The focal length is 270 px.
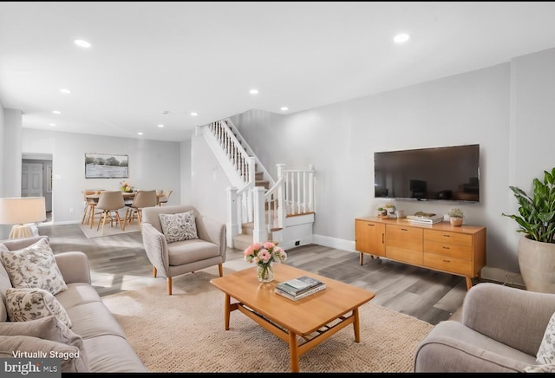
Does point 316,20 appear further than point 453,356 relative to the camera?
Yes

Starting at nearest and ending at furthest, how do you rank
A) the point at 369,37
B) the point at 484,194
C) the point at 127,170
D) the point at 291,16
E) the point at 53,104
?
1. the point at 291,16
2. the point at 369,37
3. the point at 484,194
4. the point at 53,104
5. the point at 127,170

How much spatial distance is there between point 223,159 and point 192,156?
1.37 metres

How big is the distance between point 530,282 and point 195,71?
3876 mm

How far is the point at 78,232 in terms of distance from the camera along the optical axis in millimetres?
6027

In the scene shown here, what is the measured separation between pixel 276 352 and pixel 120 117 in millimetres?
5246

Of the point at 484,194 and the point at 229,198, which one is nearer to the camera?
the point at 484,194

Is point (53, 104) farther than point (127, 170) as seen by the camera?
No

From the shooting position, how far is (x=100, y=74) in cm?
311

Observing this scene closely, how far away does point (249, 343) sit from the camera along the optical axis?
200 cm

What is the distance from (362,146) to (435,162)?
3.61 feet

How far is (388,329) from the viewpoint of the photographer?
2176 mm

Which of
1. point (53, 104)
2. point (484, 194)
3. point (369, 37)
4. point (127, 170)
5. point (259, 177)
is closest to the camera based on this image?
point (369, 37)

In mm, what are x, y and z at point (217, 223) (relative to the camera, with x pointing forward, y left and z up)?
(3314, 729, -415)

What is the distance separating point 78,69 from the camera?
2.95 m

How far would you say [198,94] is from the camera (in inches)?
152

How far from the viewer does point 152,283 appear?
10.3 feet

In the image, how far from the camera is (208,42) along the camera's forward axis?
2.36m

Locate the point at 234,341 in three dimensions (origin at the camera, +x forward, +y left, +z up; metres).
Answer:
(2.03, 0.32, -1.13)

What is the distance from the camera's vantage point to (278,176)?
4.54 metres

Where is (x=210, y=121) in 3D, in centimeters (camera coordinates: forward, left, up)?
(569, 140, 140)

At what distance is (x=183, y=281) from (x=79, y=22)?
2610mm

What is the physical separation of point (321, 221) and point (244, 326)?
9.24ft
